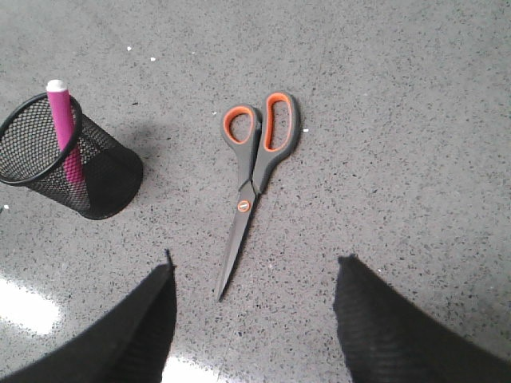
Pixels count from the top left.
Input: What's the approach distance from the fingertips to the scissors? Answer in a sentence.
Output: The approach-axis offset between the TCP and the scissors is 9in.
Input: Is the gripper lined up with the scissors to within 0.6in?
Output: No.
